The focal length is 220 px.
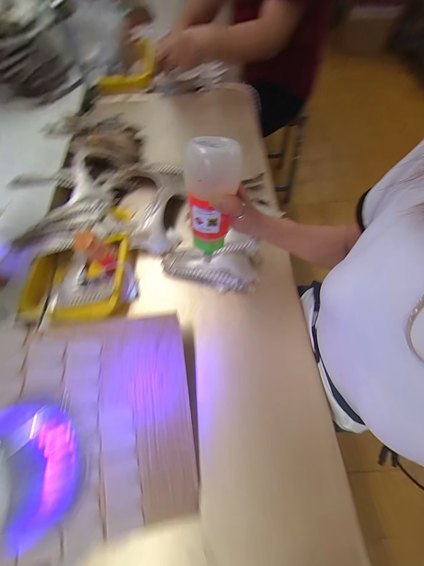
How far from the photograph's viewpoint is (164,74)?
762 mm

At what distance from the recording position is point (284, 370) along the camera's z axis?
46.3 cm

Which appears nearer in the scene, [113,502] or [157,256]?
[113,502]

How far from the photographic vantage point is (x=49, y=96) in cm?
69.7

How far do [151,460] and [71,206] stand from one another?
503mm

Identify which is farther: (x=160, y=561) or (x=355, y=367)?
(x=160, y=561)

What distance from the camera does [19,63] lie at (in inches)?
23.10

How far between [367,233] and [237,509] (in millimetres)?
448

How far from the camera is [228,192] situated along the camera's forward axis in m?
0.249

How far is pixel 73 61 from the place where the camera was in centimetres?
73.3

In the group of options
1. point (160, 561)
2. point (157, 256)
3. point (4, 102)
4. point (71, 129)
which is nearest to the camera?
point (160, 561)

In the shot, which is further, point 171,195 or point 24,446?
point 171,195

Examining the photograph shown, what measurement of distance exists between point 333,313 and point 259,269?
199mm

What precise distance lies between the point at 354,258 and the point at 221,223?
0.163 meters

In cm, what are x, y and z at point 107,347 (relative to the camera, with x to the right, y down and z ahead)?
(-16.8, 10.2, 35.5)

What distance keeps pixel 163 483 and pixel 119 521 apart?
0.075m

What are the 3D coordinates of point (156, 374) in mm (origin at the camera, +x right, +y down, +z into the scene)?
(-90, 148, 359)

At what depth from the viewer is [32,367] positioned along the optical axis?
332 millimetres

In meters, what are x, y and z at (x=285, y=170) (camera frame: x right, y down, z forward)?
(0.515, -0.797, 1.554)

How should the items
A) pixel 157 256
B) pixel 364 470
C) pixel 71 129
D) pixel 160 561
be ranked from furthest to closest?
pixel 364 470
pixel 71 129
pixel 157 256
pixel 160 561

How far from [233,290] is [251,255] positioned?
8.3 centimetres

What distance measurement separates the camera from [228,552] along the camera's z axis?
12.45 inches

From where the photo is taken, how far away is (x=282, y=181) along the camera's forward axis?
1606 mm
